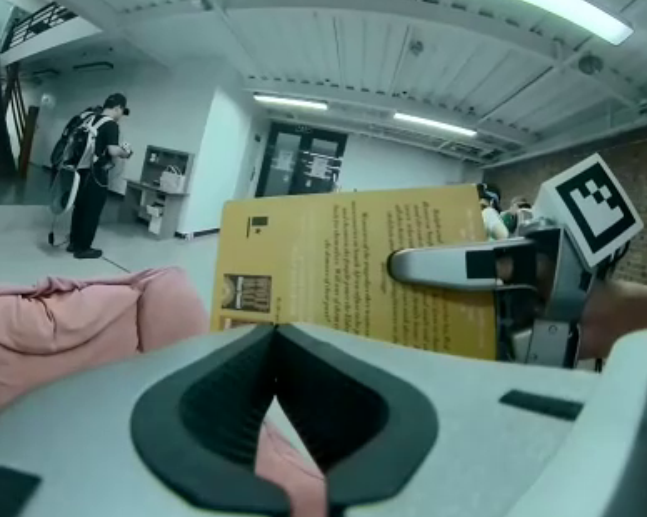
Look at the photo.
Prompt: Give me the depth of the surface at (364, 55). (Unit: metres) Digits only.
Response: 2.37

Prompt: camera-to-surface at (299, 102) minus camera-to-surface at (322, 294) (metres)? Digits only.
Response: 3.04

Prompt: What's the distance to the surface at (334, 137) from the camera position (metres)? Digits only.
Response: 4.38

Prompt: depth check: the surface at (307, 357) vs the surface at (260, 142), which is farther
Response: surface at (260, 142)

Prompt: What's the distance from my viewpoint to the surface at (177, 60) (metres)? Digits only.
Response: 2.63

